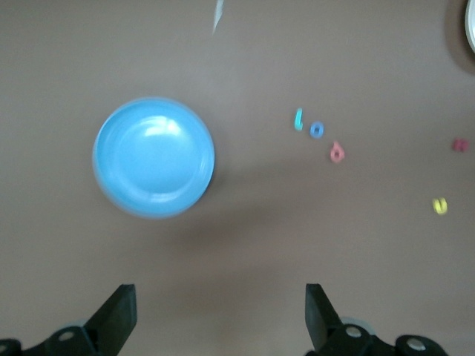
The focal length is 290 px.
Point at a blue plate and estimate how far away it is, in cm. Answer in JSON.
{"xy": [154, 152], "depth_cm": 50.2}
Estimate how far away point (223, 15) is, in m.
0.48
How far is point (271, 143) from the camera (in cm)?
52.8
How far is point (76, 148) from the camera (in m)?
0.49
